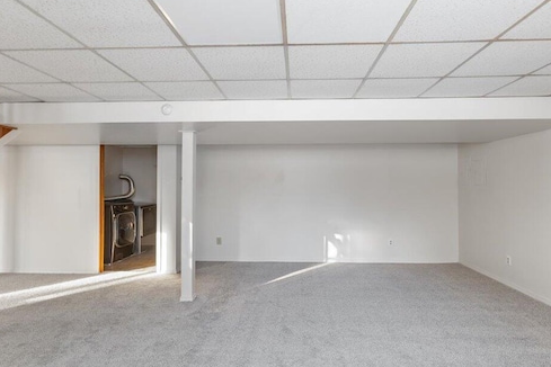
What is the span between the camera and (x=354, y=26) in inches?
75.6

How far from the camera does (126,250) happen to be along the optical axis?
21.7 feet

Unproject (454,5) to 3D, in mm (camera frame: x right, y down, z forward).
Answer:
(879, -875, 1682)

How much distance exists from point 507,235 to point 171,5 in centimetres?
495

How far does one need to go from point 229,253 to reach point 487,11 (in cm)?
534

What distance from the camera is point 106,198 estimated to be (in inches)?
260

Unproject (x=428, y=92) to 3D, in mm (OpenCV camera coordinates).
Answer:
(1455, -859, 3259)

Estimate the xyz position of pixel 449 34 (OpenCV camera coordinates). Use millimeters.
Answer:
(1013, -870, 2001)

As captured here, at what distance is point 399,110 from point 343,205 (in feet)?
9.47

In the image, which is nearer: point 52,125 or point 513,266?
point 52,125

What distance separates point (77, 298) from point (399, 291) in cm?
398

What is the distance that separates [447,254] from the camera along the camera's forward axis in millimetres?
6005

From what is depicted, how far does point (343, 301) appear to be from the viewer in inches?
160

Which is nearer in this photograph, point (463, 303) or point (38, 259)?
point (463, 303)

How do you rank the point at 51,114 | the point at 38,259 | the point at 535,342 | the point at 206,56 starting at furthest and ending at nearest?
1. the point at 38,259
2. the point at 51,114
3. the point at 535,342
4. the point at 206,56

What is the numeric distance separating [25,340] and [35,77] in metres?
2.26

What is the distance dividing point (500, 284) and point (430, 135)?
2.25m

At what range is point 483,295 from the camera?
420 cm

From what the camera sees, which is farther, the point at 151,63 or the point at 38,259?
the point at 38,259

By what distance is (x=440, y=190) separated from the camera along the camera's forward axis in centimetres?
604

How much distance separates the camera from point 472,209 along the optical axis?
5.53m

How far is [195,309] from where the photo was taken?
12.6ft

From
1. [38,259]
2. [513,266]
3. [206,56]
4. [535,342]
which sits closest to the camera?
[206,56]
